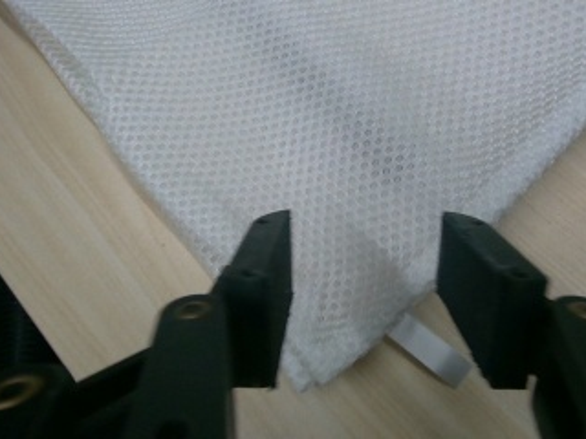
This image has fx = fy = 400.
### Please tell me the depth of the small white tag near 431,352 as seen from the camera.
13.8 cm.

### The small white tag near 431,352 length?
2.8 cm.

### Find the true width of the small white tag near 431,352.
1.0 cm.

